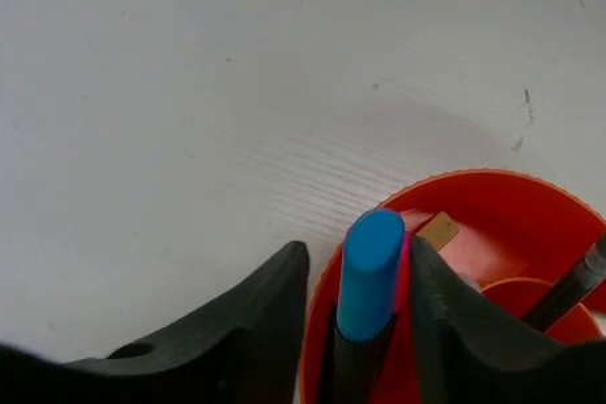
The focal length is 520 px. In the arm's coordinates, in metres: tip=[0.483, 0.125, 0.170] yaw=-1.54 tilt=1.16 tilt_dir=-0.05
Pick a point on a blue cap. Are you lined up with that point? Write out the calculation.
Blue cap: at (375, 238)
Spot straight below the gripper: (348, 260)
Gap right in the picture ≈ 0.009 m
Gap up in the picture ≈ 0.008 m
Picture right, in the arm's axes = (cos(yaw), sin(yaw)) = (cos(-1.54), sin(-1.54)) = (0.031, -1.000)
Picture up, in the arm's axes = (-sin(yaw), cos(yaw)) = (1.000, 0.031)
Move = gap right * picture right + gap up * picture up = 0.009 * (0.031, -1.000) + 0.008 * (1.000, 0.031) = (0.008, -0.009) m
New position = tip + move = (0.483, 0.125) + (0.008, -0.009) = (0.491, 0.116) m
Distance to move = sqrt(0.008^2 + (-0.009)^2) = 0.012 m
Lined up (within 0.02 m)? 0.012 < 0.02, so yes
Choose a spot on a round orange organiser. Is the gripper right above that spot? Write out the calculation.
Round orange organiser: at (524, 229)
Spot straight below the gripper: (348, 260)
Gap right in the picture ≈ 0.089 m
Gap up in the picture ≈ 0.022 m
Picture right, in the arm's axes = (cos(yaw), sin(yaw)) = (cos(-1.54), sin(-1.54)) = (0.031, -1.000)
Picture up, in the arm's axes = (-sin(yaw), cos(yaw)) = (1.000, 0.031)
Move = gap right * picture right + gap up * picture up = 0.089 * (0.031, -1.000) + 0.022 * (1.000, 0.031) = (0.025, -0.088) m
New position = tip + move = (0.483, 0.125) + (0.025, -0.088) = (0.508, 0.037) m
Distance to move = sqrt(0.025^2 + (-0.088)^2) = 0.091 m
Lined up (within 0.02 m)? 0.091 >= 0.02, so no
